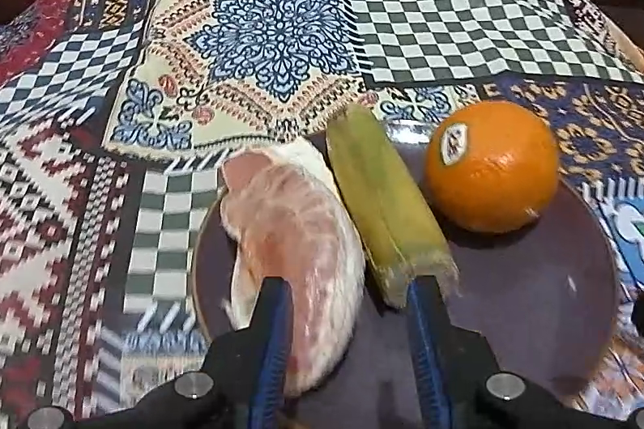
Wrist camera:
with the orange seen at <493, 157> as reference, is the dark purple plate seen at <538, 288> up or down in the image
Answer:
down
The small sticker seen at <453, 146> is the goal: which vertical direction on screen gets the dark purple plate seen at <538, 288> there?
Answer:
up
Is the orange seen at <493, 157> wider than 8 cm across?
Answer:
no
